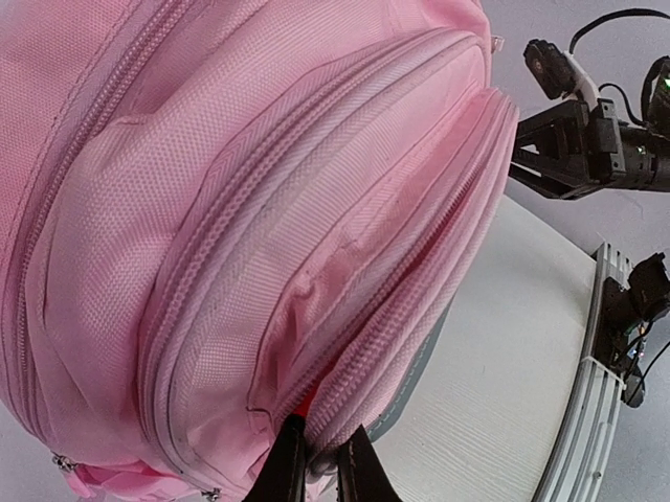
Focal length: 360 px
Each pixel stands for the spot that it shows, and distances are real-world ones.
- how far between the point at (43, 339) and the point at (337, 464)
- 9.7 centimetres
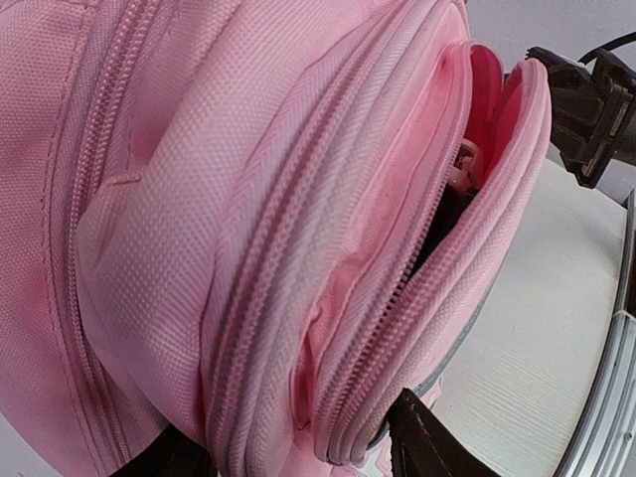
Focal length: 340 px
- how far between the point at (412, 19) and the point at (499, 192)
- 5.2 centimetres
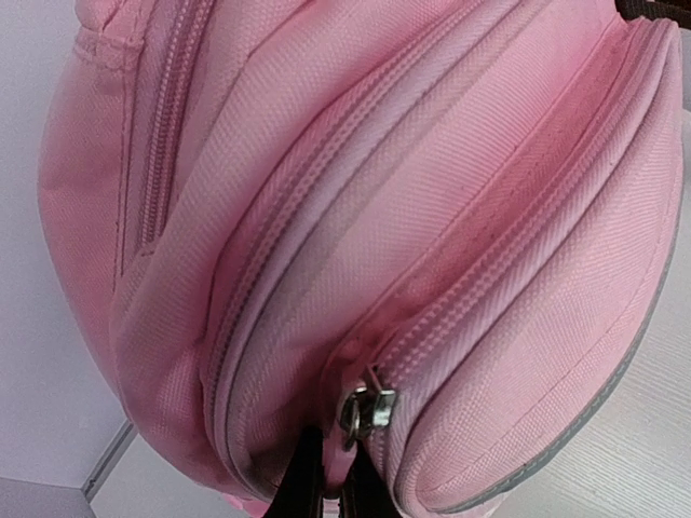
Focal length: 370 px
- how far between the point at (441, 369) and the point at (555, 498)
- 35.2 centimetres
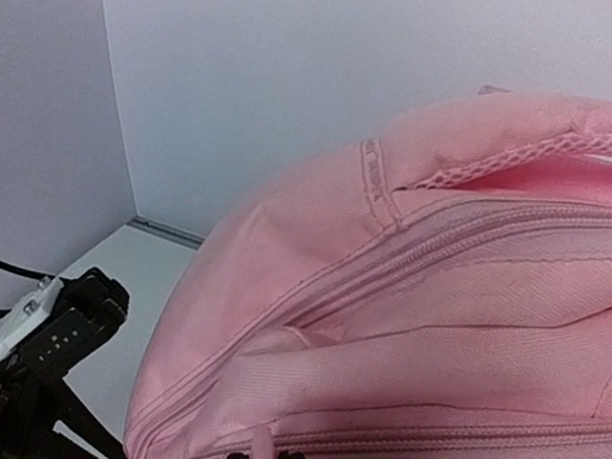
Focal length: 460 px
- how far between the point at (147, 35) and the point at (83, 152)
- 22.8 centimetres
